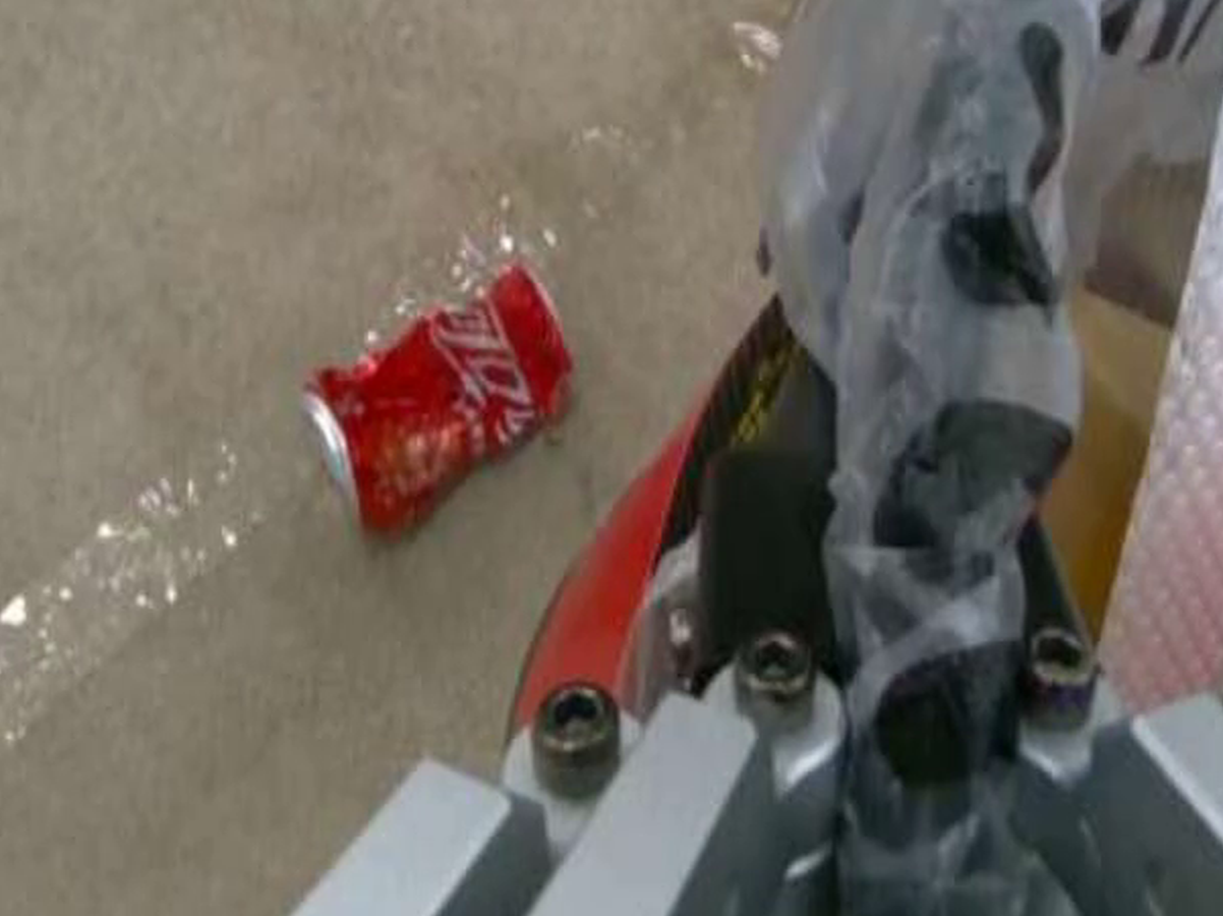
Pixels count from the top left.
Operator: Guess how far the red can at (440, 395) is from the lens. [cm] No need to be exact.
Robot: 48 cm
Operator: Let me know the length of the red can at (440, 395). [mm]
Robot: 119 mm
